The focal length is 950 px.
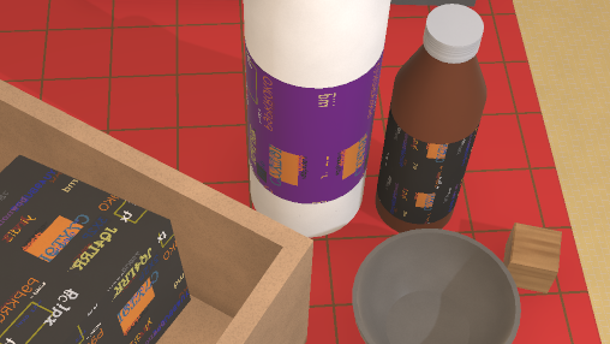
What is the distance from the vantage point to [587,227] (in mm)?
1680

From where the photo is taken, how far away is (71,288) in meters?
0.416

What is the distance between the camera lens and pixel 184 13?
28.79 inches

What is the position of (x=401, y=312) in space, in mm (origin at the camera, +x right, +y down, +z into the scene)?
(60, 87, 587)

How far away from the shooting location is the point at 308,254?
48.2 centimetres

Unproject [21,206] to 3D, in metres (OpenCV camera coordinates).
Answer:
(-0.135, 0.016, 0.452)

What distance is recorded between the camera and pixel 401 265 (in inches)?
23.18

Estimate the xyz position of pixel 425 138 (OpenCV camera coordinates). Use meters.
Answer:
(0.068, -0.019, 0.539)

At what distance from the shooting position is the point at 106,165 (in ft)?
1.694

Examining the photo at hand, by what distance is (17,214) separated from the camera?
44.8 centimetres

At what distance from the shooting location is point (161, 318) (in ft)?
1.520

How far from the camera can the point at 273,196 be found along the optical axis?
0.594 metres
